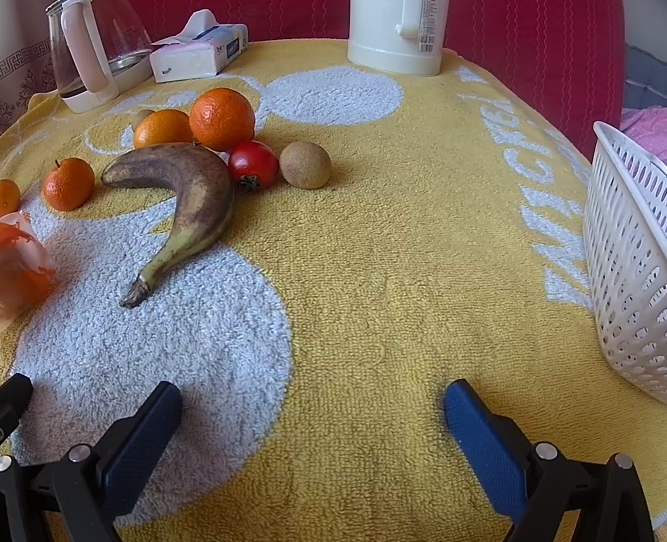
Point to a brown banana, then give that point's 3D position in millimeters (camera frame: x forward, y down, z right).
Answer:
(194, 199), at (141, -36, -66)

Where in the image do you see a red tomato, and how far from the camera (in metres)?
(254, 163), 0.162 metres

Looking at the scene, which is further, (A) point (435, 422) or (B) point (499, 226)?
(B) point (499, 226)

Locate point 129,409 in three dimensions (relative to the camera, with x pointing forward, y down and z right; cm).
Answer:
(9.8, 5.3, -7.9)

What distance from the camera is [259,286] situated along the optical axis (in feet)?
0.447

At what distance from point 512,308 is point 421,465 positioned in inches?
3.28

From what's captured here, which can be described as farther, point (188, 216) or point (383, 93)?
point (383, 93)

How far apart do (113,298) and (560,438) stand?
21.1 cm

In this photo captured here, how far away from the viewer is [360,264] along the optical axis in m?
0.146

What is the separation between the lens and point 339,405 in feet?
0.347

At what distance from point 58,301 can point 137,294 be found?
0.058 meters

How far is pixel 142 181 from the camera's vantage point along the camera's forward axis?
0.170 metres

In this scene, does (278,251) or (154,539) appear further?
(278,251)

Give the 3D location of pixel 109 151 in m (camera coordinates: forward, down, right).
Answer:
(0.216, -0.109, -0.191)

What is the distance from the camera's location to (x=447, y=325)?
127 mm

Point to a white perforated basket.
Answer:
[658,287]

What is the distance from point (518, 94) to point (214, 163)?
88.4 centimetres

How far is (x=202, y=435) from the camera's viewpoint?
3.73 inches

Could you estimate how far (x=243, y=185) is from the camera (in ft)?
0.542

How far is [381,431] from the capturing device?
0.329 feet
